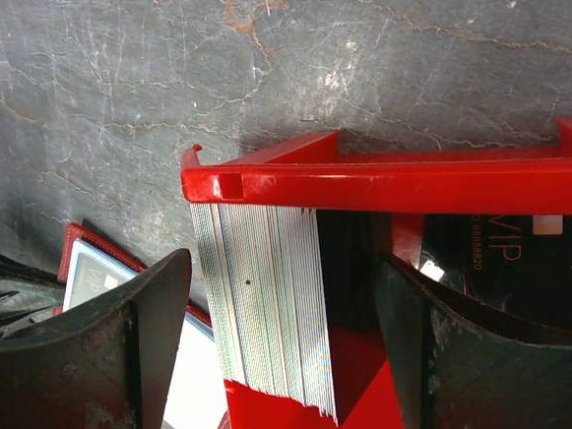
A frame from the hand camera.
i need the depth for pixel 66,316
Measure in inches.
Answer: 3.4 inches.
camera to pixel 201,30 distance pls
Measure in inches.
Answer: 7.0 inches.
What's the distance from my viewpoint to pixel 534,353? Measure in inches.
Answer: 2.1 inches.
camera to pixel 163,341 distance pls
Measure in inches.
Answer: 4.6 inches.
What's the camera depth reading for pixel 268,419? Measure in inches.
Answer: 5.8 inches.
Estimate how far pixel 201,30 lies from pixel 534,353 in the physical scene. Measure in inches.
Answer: 7.1 inches.
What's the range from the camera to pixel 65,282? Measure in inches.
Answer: 10.7 inches.
